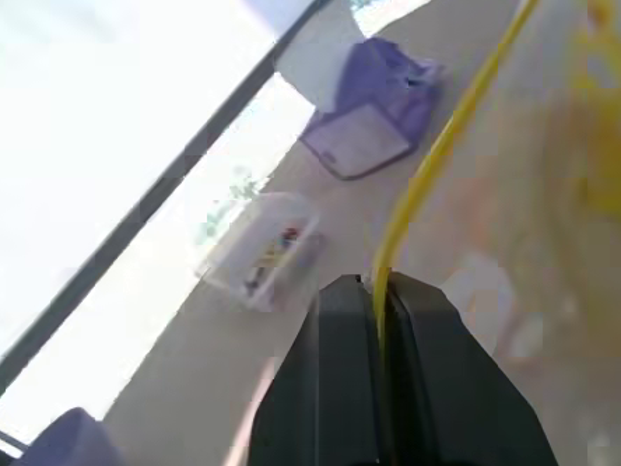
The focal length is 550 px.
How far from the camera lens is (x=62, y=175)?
0.770 meters

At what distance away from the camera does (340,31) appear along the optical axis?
19.80 inches

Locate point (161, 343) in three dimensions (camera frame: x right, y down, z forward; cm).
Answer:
(-16.1, 12.1, 59.6)

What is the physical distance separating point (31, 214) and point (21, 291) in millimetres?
105

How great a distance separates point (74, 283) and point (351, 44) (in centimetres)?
51.2

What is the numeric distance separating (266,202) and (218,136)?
1.228ft

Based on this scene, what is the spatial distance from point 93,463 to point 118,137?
0.517 metres

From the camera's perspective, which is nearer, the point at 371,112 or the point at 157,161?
the point at 371,112

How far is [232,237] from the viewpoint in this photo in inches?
20.51

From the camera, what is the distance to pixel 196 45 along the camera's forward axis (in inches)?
33.82

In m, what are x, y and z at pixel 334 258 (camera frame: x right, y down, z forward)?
(0.019, 0.021, 0.443)

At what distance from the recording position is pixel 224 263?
0.508 meters

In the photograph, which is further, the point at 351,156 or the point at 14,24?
the point at 14,24

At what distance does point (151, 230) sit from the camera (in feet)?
2.717

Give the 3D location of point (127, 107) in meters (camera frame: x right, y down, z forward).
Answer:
(-0.265, -0.182, 0.809)

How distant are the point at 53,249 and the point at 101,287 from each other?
0.083m

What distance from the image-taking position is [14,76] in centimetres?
74.1

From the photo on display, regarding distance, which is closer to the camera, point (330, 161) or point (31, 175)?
point (330, 161)

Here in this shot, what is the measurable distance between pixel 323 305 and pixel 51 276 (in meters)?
0.771

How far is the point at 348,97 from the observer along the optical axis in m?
0.470

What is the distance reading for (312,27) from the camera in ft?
1.600
